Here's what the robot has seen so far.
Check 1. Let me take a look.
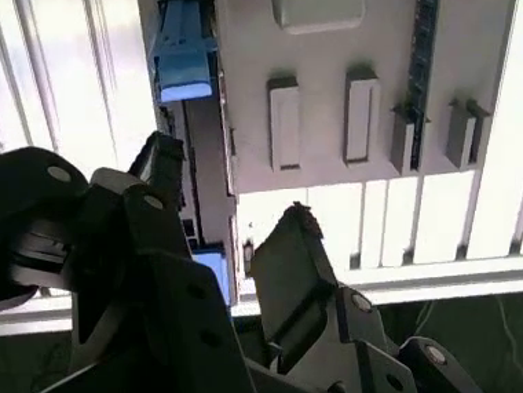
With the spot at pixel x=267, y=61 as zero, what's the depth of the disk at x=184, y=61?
Around -15 cm.
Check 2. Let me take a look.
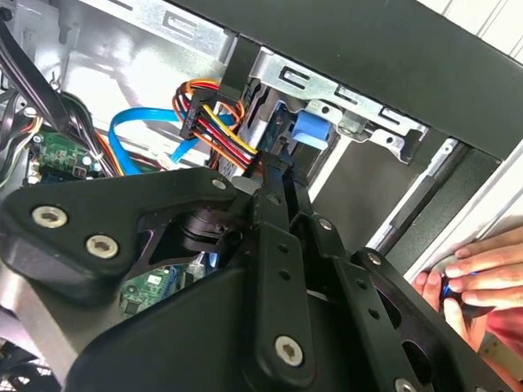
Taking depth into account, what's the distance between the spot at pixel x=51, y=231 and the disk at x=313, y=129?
Around 12 cm.
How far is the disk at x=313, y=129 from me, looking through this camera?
Around 16 cm.
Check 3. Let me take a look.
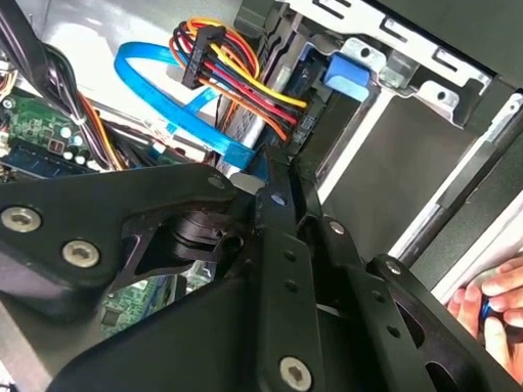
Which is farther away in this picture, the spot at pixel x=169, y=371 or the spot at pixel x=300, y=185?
The spot at pixel x=300, y=185.
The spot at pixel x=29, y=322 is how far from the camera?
Around 6 cm.
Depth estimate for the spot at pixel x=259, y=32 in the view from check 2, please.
Around 13 cm.
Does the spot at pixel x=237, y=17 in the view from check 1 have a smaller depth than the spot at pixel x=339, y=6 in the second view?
No.
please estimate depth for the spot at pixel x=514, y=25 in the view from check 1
Around 35 cm.
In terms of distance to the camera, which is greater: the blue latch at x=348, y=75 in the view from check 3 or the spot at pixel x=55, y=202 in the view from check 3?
The blue latch at x=348, y=75 in the view from check 3.
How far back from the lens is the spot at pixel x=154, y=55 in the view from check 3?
Around 17 cm.
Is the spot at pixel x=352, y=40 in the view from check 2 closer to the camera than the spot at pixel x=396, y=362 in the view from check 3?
No.
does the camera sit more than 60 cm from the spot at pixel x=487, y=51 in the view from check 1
No.
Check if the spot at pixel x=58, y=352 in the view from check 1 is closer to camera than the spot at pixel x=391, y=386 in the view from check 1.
No.
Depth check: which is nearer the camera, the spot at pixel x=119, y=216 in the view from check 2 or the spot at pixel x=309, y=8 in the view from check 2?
The spot at pixel x=119, y=216 in the view from check 2.
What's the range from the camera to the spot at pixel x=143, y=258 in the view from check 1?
Around 9 cm.
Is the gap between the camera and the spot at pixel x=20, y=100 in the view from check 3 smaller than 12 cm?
No.
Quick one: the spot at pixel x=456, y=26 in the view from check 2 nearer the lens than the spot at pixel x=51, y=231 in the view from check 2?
No.
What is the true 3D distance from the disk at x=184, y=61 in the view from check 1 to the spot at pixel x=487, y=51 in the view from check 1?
Around 24 cm.
